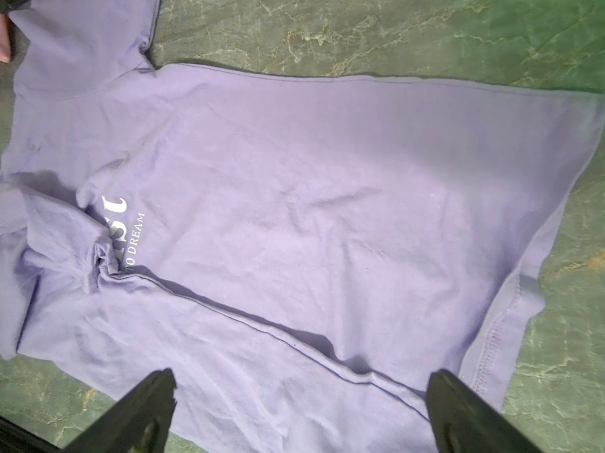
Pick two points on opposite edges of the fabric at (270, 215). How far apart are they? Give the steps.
True size ≈ 36.3 cm
Opposite edges: (210, 452), (305, 78)
Size in pixels = √((305 - 210)² + (452 - 78)²) = 386 px
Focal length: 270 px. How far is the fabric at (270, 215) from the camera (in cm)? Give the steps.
Depth = focal length · true size / size in pixels = 270 · 36.3 / 386 = 25.4 cm
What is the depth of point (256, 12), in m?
0.263
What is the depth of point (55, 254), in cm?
33.8
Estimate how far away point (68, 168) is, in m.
0.333
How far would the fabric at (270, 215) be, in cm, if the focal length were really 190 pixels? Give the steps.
Depth = focal length · true size / size in pixels = 190 · 36.3 / 386 = 17.9 cm
